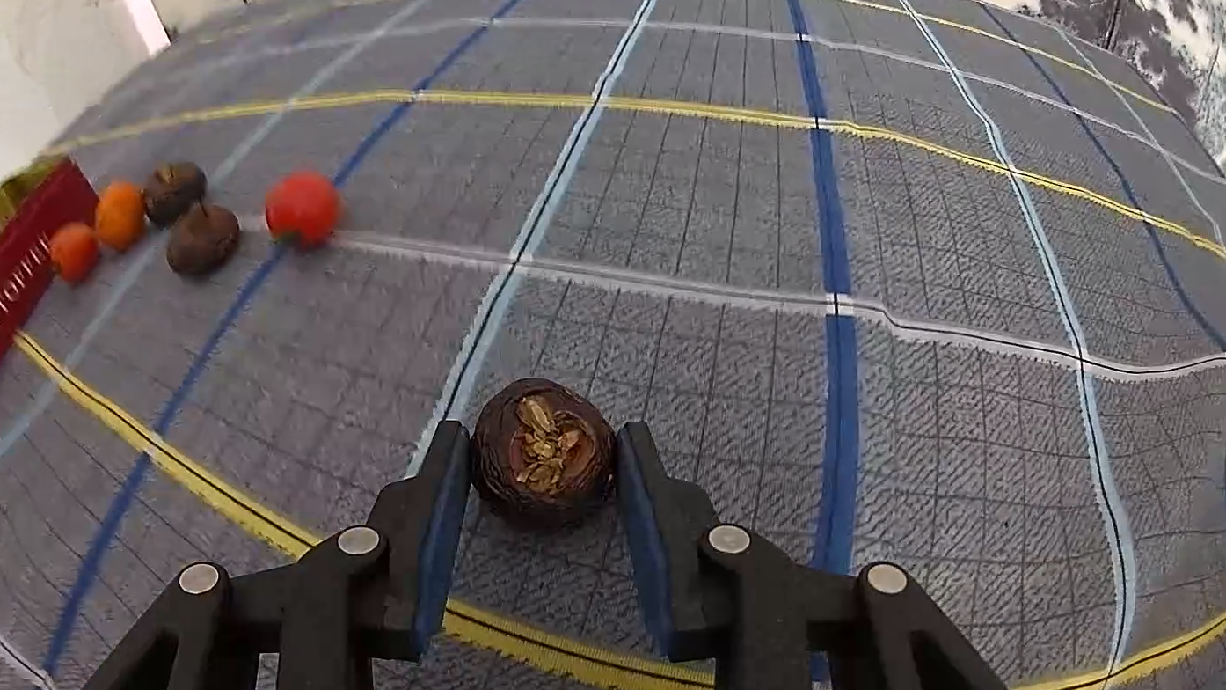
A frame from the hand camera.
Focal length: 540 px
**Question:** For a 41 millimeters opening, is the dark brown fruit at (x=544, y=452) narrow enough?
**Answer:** Yep

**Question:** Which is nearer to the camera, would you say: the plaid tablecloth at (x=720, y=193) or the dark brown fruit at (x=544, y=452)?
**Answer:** dark brown fruit

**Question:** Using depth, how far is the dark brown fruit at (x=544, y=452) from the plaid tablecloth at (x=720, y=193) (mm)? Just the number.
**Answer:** 129

